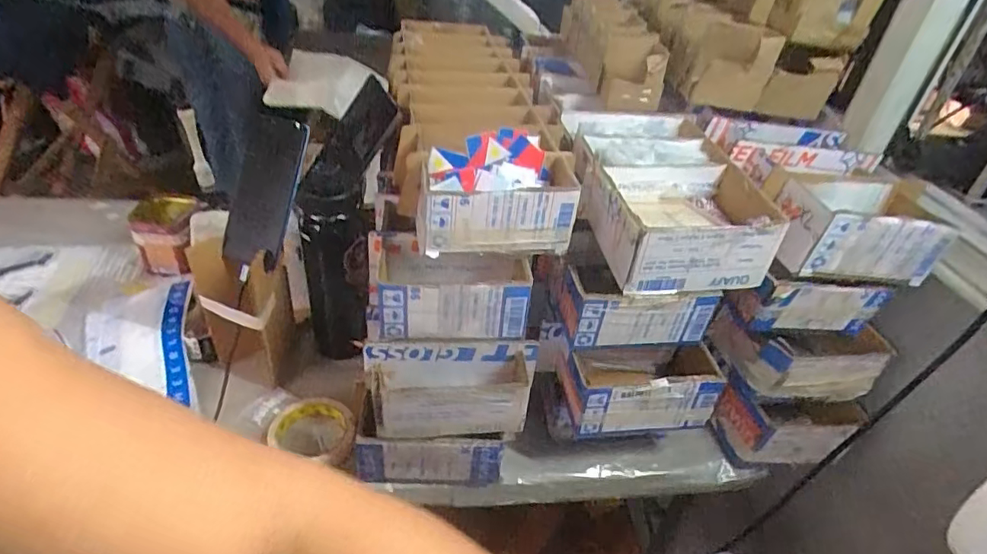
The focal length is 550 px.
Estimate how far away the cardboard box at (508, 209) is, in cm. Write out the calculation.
Endpoints: (417, 206), (579, 202)
Real span ≈ 16.6 cm
Span in pixels = √((579 - 417)² + (206 - 202)²) = 162 px
Distance = focal length × real span / span in pixels = 550 × 16.6 / 162 = 56.4 cm
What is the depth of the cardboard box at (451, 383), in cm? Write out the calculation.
Endpoints: (364, 380), (533, 379)
Real span ≈ 17.7 cm
Span in pixels = √((533 - 364)² + (380 - 379)²) = 169 px
Distance = focal length × real span / span in pixels = 550 × 17.7 / 169 = 57.6 cm
